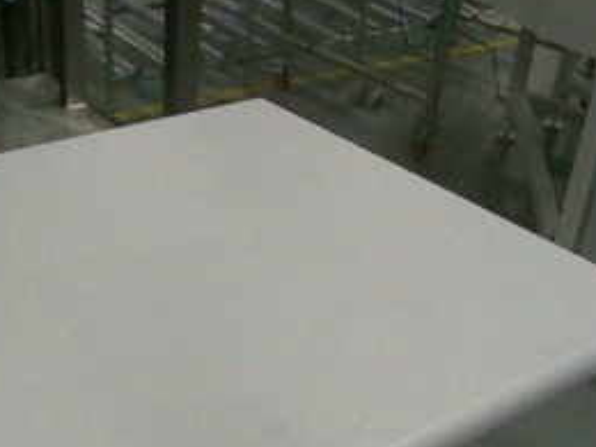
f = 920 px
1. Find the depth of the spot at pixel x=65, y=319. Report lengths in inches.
Around 22.9 inches.
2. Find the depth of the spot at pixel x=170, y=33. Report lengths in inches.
Around 51.2 inches.
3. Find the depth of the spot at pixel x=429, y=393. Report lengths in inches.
Around 21.3 inches.
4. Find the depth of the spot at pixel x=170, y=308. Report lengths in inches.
Around 23.8 inches.
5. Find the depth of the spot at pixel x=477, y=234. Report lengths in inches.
Around 28.6 inches.
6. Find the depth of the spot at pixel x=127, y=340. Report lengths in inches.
Around 22.4 inches.
